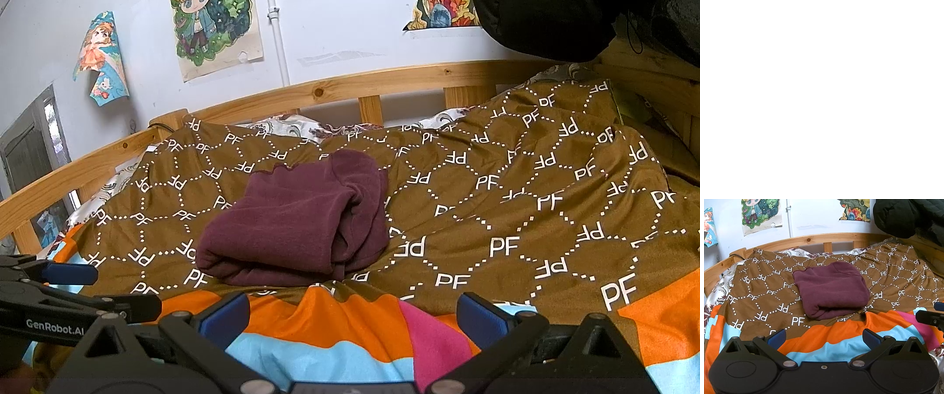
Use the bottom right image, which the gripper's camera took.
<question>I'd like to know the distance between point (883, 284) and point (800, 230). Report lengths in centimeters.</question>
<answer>55.4</answer>
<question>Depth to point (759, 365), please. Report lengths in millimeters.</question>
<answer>51</answer>
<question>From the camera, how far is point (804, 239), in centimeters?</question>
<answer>59.5</answer>
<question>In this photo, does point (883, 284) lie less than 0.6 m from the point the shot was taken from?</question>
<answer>Yes.</answer>
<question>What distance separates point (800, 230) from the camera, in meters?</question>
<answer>0.623</answer>
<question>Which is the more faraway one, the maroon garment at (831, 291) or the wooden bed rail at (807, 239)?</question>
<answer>wooden bed rail</answer>
